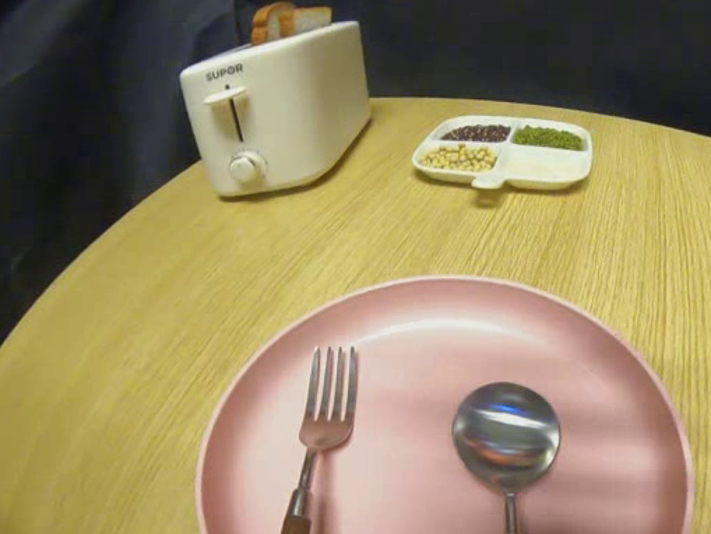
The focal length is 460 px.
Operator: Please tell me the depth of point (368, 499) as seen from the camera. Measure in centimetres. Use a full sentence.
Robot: The depth of point (368, 499) is 16.2cm.
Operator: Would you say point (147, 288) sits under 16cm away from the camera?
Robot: No
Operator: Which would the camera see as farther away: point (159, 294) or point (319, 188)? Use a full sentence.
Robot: Between point (319, 188) and point (159, 294), the one that lies farther from the camera is point (319, 188).
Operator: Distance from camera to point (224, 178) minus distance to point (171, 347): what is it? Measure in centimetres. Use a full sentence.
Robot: From the viewpoint, point (224, 178) is farther than point (171, 347) by approximately 13.0cm.
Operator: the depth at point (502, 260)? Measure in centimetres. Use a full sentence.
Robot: From the viewpoint of this photo, point (502, 260) is 28.5cm away.
